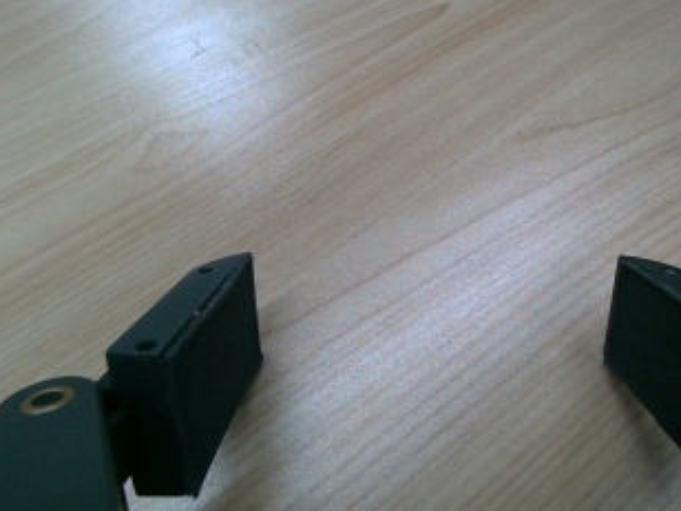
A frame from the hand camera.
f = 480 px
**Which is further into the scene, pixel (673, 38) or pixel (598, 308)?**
pixel (673, 38)

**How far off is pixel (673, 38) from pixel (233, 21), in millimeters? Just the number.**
145

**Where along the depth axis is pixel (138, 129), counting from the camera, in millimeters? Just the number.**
141

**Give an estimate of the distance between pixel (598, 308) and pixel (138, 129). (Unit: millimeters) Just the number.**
130

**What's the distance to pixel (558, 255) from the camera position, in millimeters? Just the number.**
111

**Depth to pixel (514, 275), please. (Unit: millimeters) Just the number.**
109

